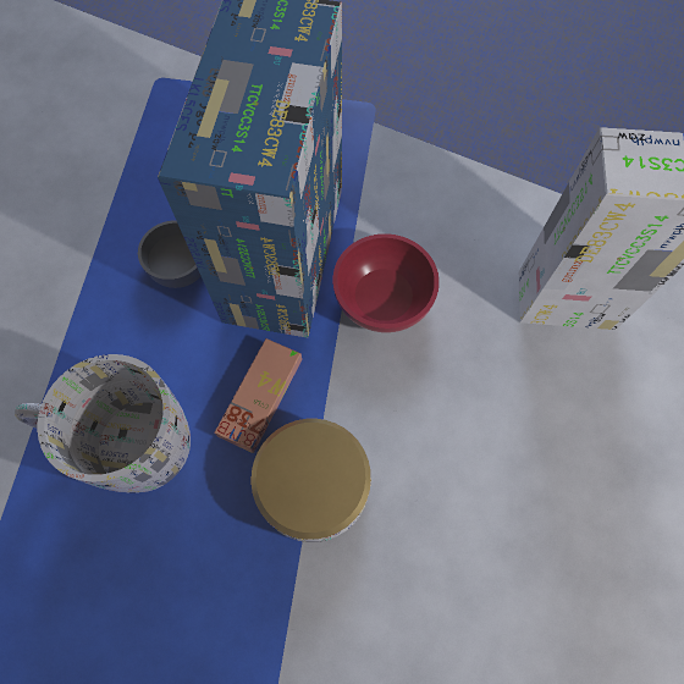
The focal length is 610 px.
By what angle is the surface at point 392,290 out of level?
0°

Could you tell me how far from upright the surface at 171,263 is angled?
90°

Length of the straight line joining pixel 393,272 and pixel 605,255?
18 centimetres

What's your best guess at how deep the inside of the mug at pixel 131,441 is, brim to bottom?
8 centimetres

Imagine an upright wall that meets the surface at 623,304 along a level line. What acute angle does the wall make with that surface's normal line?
90°

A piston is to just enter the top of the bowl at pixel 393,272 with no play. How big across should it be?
8 centimetres

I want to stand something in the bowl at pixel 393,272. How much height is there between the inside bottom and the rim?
3 centimetres

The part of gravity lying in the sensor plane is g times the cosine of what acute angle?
68°

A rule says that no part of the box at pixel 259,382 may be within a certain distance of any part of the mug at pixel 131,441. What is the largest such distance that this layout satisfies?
2 centimetres

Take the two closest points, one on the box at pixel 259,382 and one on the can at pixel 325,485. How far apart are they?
1 centimetre

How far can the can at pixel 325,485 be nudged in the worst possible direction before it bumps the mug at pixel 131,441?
5 centimetres

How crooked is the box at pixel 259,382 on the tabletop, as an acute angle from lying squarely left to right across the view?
65°

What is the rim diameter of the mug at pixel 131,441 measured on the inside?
8 centimetres

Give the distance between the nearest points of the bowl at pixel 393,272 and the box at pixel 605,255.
7 centimetres

